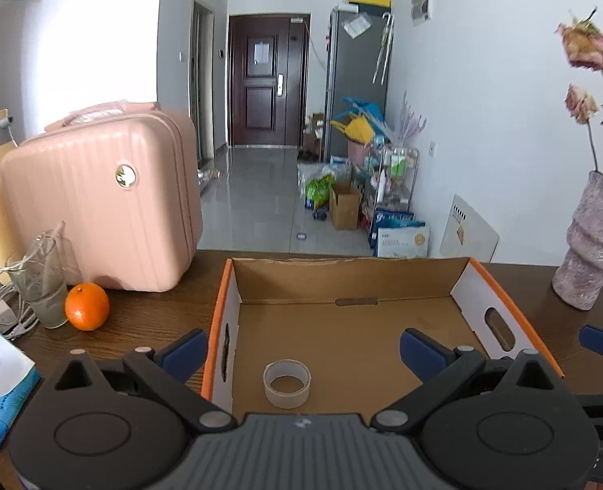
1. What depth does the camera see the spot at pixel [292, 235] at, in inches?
roughly 86.1 inches
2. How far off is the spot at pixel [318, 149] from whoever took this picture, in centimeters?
roughly 364.9 centimeters
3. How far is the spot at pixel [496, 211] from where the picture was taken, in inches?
roughly 39.5 inches
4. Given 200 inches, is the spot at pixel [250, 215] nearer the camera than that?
yep
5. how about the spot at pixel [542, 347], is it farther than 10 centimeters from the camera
yep
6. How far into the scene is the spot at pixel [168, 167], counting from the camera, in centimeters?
roughly 31.2 centimeters
